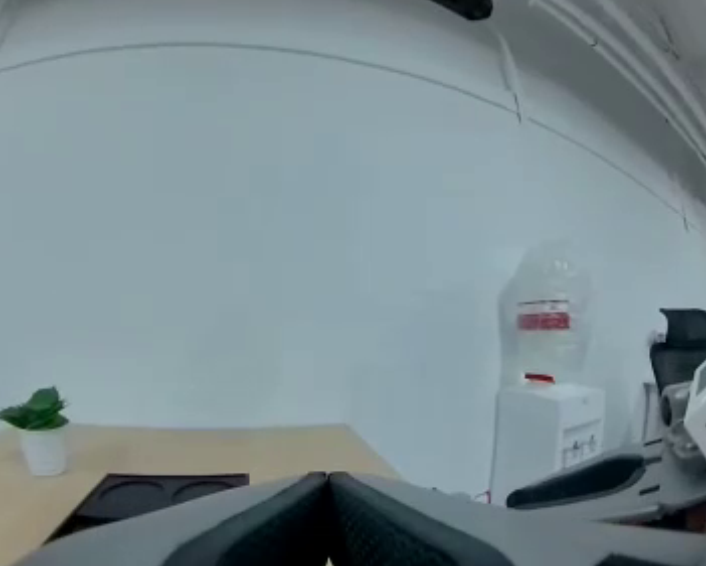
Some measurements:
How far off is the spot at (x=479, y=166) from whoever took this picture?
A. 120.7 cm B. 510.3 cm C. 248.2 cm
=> A
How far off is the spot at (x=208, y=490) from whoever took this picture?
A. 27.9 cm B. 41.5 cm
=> A
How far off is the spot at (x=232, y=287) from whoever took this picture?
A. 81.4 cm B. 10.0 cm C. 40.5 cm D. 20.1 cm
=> A
